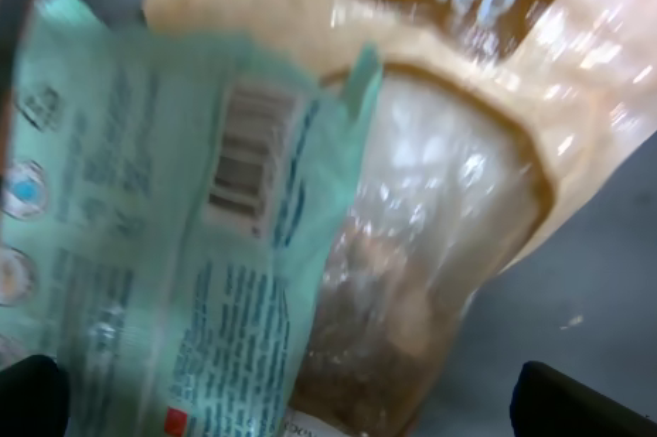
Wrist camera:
(1) Which side of the fingers is the beige plastic pouch at (548, 57) on, and how far over?
Solution: From here, 6.7 cm to the right.
(2) Vertically, in the tool's frame, how far is it from the tool tip's line to the barcode at (262, 106)?
Solution: Shift 5.4 cm up to line up.
(3) From the end effector's own viewpoint, up or down to point at the beige plastic pouch at (548, 57)?
Solution: The answer is up.
(4) How far must the end effector travel sideways and vertically to aim directly at the mint green packet at (180, 178)?
Solution: Roughly 1.9 cm to the left and 4.0 cm up.
(5) Forward distance along the approach axis, fingertips to the mint green packet at (180, 178)?
Solution: 1.2 cm in the pointing direction.
(6) How far forward until the jaws are level with the barcode at (262, 106)?
Solution: 1.5 cm.
(7) How far forward is the beige plastic pouch at (548, 57), measured from the fingertips along where the gripper points?
Solution: That'd be 5.0 cm.
(8) How far is the barcode at (262, 106) displaced sideways from the gripper fingers?
Solution: 0.3 cm to the left, more or less.
